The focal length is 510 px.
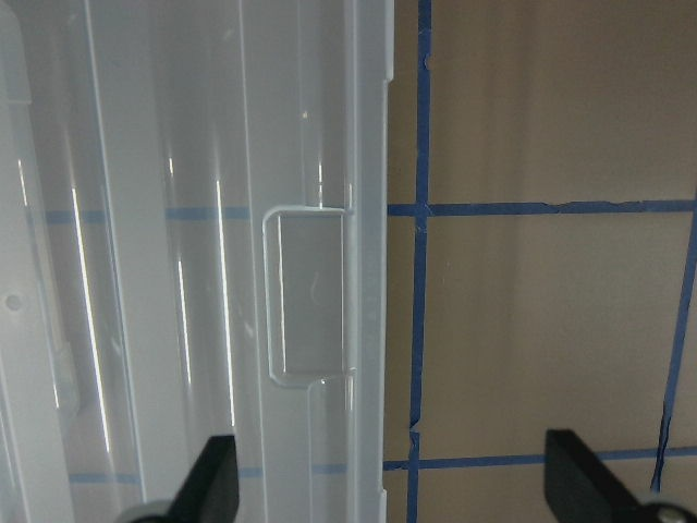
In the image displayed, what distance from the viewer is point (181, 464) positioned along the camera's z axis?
461mm

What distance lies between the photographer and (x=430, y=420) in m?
0.47

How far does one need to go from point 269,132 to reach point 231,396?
229 millimetres

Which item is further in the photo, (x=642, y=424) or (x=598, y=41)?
(x=642, y=424)

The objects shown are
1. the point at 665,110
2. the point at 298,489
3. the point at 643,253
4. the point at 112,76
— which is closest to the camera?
the point at 112,76

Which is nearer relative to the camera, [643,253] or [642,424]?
[643,253]

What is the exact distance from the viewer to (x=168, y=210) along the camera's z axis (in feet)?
1.33

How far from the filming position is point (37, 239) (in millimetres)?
402

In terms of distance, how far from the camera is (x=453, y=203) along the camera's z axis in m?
0.42

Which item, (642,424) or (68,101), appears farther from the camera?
(642,424)

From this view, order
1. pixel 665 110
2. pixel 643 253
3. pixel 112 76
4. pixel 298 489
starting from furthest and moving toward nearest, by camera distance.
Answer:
pixel 298 489
pixel 643 253
pixel 665 110
pixel 112 76

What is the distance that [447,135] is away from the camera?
0.40 m

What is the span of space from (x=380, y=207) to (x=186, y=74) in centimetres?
24.0

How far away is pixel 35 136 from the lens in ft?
1.26

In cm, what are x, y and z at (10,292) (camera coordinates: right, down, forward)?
(-27.3, 2.5, 40.5)

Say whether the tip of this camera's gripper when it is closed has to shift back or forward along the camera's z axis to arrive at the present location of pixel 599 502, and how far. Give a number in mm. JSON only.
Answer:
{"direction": "back", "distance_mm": 47}

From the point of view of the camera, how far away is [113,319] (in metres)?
0.42

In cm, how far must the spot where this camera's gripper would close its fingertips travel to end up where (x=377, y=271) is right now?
8.4

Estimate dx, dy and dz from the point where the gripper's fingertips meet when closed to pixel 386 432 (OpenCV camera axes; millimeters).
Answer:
(21, 99, 306)

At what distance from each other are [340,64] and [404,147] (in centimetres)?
8.0

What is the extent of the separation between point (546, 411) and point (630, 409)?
0.08m

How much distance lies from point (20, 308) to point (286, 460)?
0.856 ft

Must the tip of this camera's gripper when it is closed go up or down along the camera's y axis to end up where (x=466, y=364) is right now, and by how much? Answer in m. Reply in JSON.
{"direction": "down", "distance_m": 0.034}

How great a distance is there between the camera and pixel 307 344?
44.0cm

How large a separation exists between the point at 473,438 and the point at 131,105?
40.8 cm

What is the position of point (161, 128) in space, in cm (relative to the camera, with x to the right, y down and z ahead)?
(-14.5, -10.2, 38.8)

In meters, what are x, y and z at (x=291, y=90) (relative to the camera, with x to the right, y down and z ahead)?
(-0.046, -0.131, 0.388)
